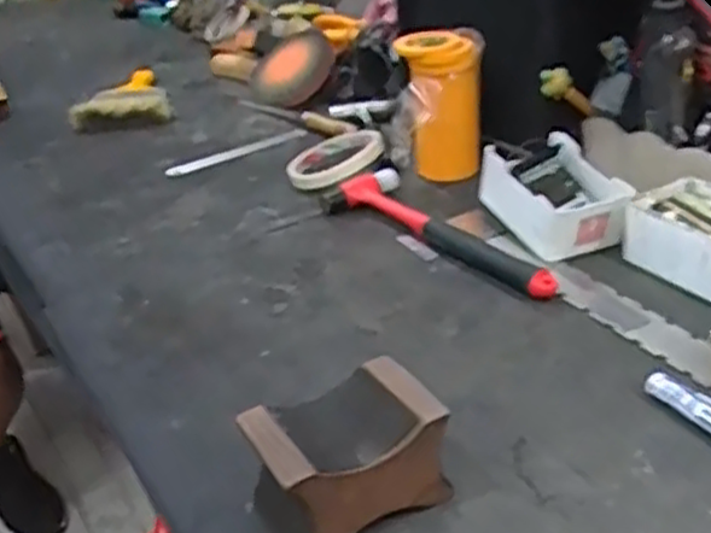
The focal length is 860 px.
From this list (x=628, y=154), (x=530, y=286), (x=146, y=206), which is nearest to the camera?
(x=530, y=286)

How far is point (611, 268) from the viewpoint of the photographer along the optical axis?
2.134ft

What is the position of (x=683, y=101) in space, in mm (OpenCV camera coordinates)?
(260, -131, 674)

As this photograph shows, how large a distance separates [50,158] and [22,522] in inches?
31.85

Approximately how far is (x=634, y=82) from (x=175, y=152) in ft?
1.575

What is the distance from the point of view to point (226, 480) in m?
0.481

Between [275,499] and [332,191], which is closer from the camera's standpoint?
[275,499]

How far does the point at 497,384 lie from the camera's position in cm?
54.2

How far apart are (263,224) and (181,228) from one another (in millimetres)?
77

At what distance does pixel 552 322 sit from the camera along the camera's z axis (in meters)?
0.599

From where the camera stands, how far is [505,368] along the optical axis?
0.557 meters

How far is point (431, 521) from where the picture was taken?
0.442 m

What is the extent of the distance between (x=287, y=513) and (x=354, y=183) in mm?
397

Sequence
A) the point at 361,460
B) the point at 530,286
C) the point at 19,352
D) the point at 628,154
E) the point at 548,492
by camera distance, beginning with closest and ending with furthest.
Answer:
the point at 361,460 < the point at 548,492 < the point at 530,286 < the point at 628,154 < the point at 19,352

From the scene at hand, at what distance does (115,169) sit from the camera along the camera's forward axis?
2.982 ft

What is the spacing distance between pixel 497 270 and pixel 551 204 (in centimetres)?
6.4

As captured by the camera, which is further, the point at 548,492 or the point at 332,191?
the point at 332,191

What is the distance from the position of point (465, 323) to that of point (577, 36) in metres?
0.277

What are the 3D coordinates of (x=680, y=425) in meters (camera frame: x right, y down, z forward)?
(0.187, 0.091, 0.490)

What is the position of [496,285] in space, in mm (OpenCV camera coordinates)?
(107, 14, 650)

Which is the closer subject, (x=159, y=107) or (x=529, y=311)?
(x=529, y=311)

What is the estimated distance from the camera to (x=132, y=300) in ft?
2.147

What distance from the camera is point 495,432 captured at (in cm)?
50.0
